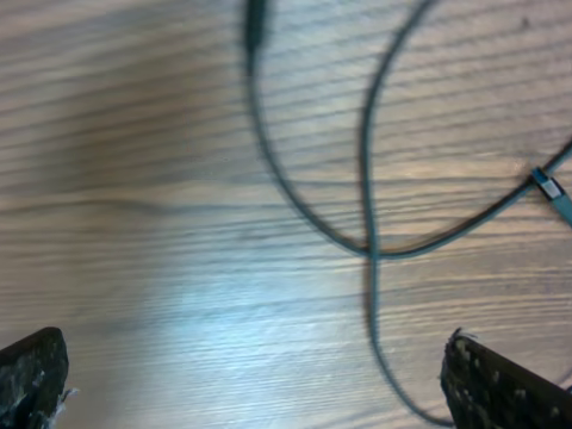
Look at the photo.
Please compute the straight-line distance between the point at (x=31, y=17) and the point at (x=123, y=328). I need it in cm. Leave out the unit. 15.3
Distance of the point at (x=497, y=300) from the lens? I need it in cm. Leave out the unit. 23.7
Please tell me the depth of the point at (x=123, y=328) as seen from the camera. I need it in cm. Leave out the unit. 20.5
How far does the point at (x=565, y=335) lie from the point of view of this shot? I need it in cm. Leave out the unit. 25.5
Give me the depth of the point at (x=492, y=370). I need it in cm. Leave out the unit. 7.9
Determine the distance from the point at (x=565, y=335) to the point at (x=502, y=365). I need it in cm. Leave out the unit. 22.7
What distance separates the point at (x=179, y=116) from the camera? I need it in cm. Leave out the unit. 16.9
